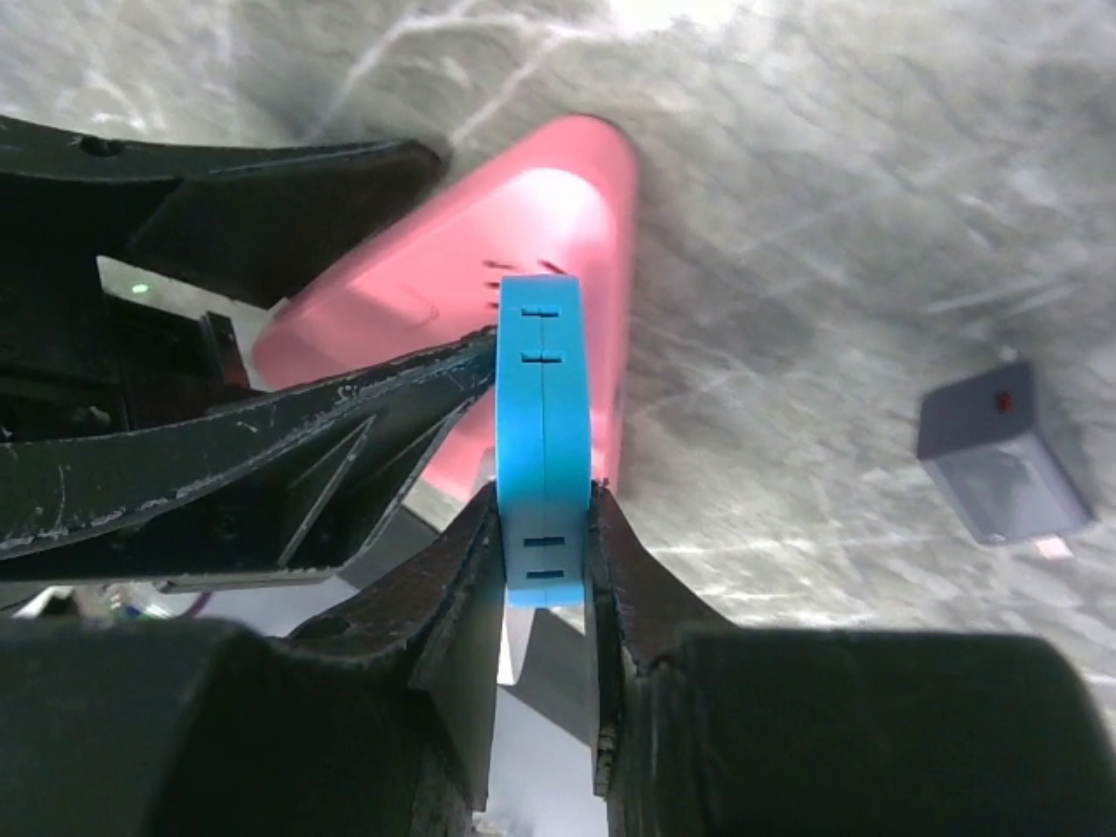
> Tell me the width of the plug in the real world. Give it in millimetres.
Close to 16 millimeters.
> how long the plug in real life
Give it in millimetres.
I'd guess 67 millimeters.
